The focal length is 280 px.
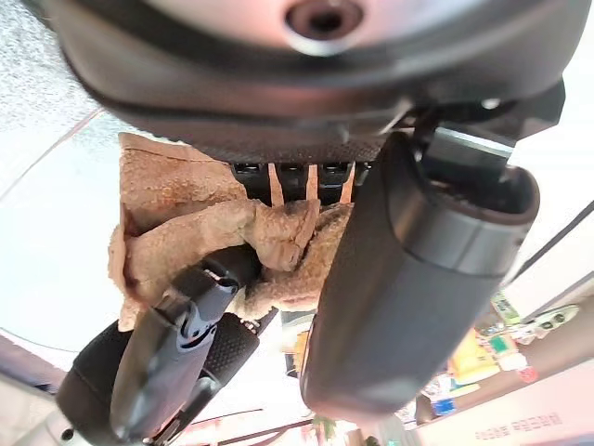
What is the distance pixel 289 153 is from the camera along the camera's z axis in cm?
7.5

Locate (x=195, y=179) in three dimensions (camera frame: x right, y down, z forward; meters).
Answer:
(-0.072, -0.034, 0.172)

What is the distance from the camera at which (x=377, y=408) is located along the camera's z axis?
0.083 metres

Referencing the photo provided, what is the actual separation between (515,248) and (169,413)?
0.182m

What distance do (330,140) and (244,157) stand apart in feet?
0.099

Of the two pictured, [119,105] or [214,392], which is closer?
[119,105]

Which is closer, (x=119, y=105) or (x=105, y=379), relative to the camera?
(x=119, y=105)

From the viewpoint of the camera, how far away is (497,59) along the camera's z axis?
4.4 centimetres

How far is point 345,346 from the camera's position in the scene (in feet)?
0.245

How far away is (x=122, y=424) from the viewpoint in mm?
142

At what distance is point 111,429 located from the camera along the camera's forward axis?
0.504ft

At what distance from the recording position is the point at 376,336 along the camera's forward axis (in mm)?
68

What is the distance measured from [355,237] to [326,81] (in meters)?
0.035

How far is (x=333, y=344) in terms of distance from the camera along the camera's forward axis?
0.255 ft

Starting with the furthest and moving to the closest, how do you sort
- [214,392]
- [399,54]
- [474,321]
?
[214,392] > [474,321] > [399,54]

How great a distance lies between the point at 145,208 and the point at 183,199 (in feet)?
0.068

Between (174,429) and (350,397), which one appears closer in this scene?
(350,397)

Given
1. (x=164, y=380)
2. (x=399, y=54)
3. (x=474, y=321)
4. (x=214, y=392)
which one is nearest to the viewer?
(x=399, y=54)

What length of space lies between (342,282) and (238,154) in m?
0.044

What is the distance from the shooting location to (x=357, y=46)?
0.142 feet

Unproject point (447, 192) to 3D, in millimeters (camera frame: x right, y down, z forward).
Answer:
(30, -9, 61)

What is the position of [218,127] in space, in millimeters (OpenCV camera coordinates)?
(-19, -22, 58)

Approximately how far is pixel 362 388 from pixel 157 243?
0.398 feet
